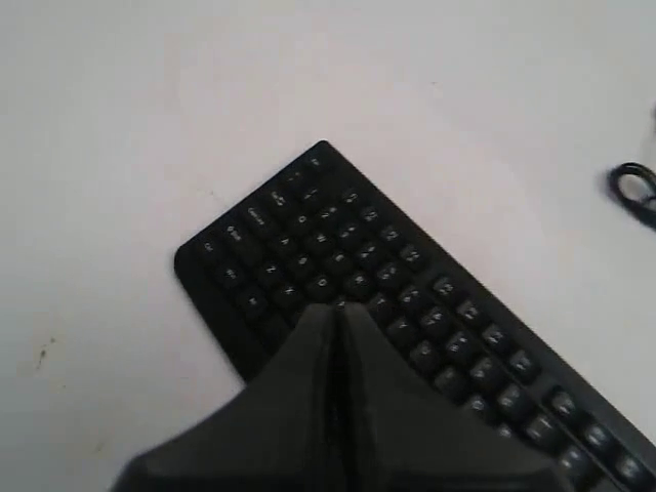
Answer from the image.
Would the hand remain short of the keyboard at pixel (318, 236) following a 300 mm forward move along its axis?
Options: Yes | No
No
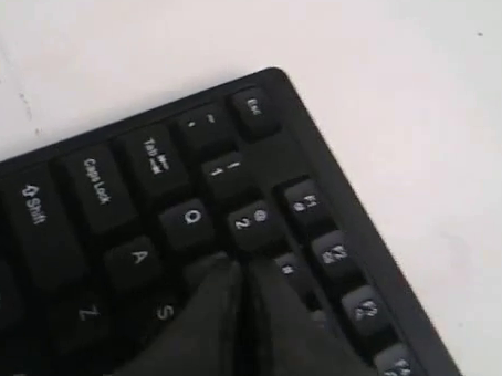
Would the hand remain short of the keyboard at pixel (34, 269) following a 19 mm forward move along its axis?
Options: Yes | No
Yes
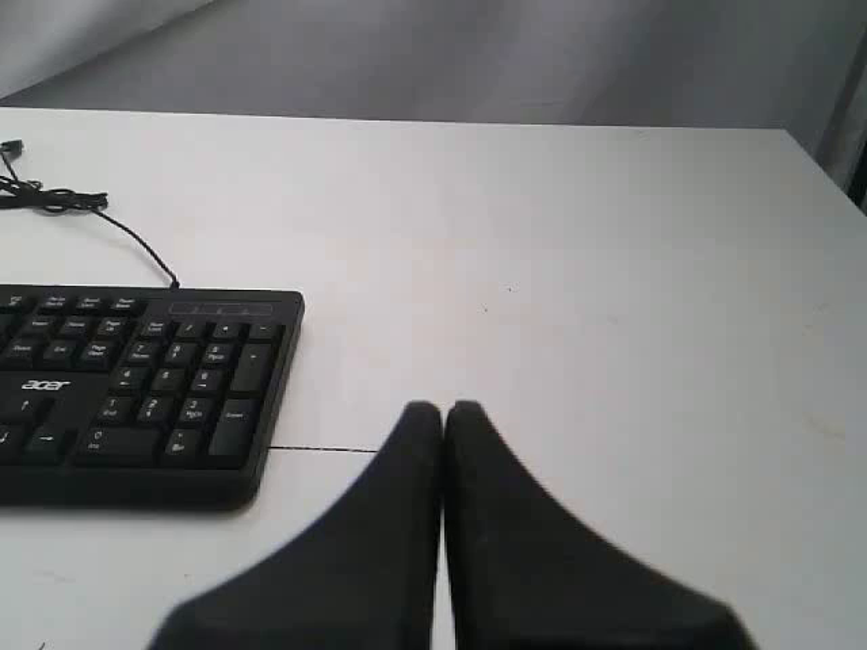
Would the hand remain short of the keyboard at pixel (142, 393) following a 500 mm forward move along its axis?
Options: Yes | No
No
